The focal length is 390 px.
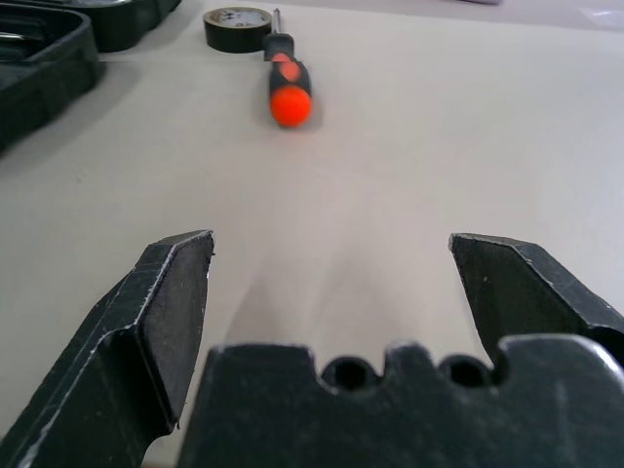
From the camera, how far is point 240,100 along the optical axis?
0.237m

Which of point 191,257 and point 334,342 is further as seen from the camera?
point 334,342

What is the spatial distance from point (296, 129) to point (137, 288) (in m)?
0.165

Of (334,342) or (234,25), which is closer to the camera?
(334,342)

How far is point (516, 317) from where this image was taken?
0.074 meters

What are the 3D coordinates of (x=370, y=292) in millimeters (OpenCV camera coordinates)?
(22, 21, 133)

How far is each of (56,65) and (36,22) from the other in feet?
0.223

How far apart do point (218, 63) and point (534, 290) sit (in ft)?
0.892

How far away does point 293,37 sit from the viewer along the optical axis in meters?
0.315

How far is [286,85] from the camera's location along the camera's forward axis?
0.217 metres

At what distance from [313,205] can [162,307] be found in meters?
0.108

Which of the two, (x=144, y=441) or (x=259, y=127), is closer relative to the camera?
(x=144, y=441)

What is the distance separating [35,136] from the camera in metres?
0.197

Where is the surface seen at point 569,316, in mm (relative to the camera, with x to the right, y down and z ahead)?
(42, 13, 61)

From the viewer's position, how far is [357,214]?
0.540 ft

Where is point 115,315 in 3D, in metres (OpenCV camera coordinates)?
(-0.030, 0.013, 0.060)

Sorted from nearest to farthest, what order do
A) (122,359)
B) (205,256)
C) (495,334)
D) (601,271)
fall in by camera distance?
(122,359) → (495,334) → (205,256) → (601,271)

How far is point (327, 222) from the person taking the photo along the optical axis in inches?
6.28

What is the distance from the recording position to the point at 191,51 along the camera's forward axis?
29.1 centimetres

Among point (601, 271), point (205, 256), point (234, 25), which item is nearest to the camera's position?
point (205, 256)

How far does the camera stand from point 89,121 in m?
0.209

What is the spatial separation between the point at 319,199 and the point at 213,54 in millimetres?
190
